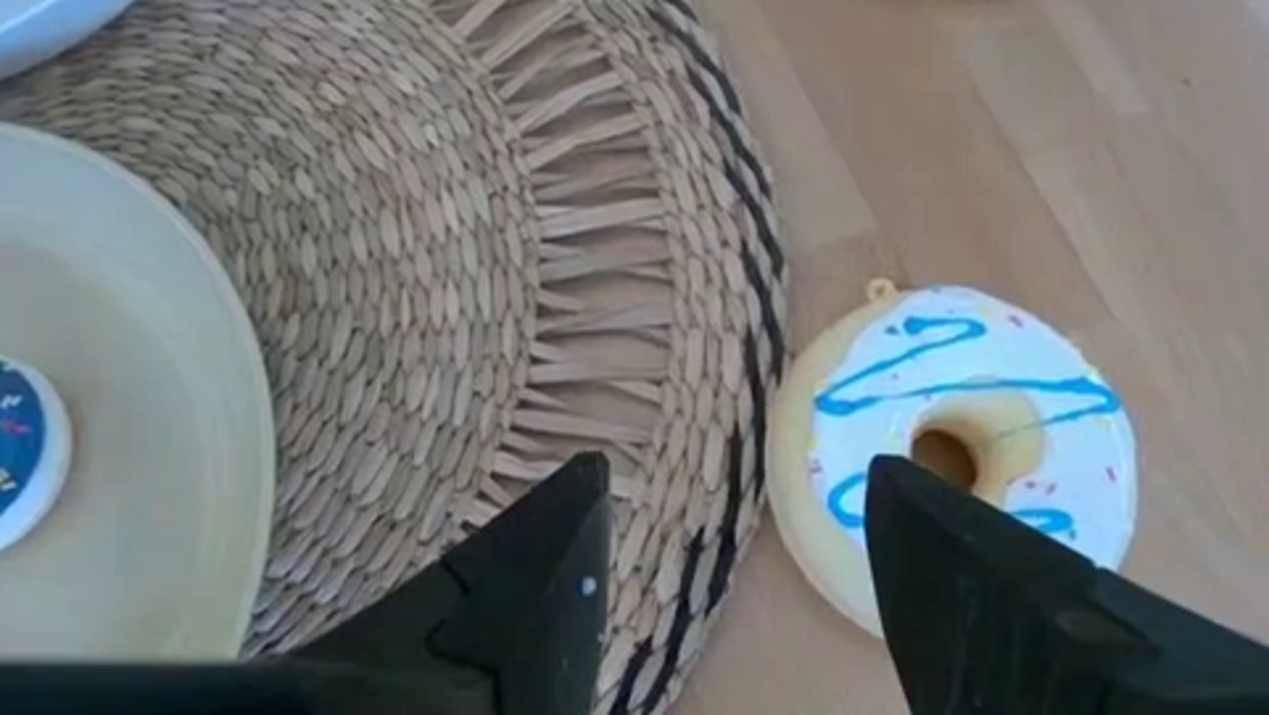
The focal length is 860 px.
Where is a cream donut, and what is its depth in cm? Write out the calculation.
Position in the image: (943, 373)
Edge pixels: (773, 486), (1114, 393)
Apparent span = √((1114 − 773)² + (486 − 393)²) = 353 px
Physical span ≈ 7.9 cm
Distance = focal length × physical span / apparent span = 860 × 7.9 / 353 = 19.2 cm
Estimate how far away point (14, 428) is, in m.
0.189
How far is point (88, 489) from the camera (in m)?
0.204
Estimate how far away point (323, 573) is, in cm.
20.5
